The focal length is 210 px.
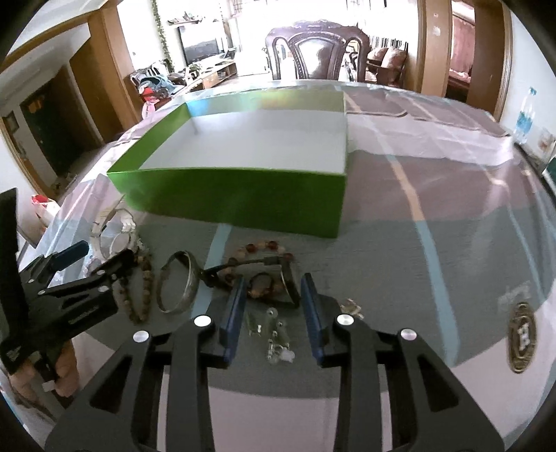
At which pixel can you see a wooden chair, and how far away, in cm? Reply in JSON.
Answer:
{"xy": [316, 55], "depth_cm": 69.2}

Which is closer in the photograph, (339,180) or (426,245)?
(339,180)

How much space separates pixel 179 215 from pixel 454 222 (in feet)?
1.049

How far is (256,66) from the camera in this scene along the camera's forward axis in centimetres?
374.4

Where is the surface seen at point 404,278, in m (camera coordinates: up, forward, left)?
(-0.045, 0.158, -0.113)

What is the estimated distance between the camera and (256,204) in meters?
0.181

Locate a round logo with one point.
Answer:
(521,335)

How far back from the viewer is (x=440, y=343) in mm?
115

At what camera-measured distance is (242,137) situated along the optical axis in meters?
0.322

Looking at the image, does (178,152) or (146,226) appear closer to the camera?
(146,226)

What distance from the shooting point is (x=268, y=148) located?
292mm

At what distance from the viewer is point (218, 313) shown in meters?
0.085

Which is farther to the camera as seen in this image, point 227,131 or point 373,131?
point 227,131

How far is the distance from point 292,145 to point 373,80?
2.391 meters

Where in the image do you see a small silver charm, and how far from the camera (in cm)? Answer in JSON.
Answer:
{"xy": [351, 308], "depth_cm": 14.9}

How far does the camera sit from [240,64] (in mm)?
3754

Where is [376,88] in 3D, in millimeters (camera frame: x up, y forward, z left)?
(394, 467, -289)

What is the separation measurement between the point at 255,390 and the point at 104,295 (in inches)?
4.86

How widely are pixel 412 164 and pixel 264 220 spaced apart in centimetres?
22.5

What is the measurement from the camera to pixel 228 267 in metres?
0.178

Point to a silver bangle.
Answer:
(177, 283)
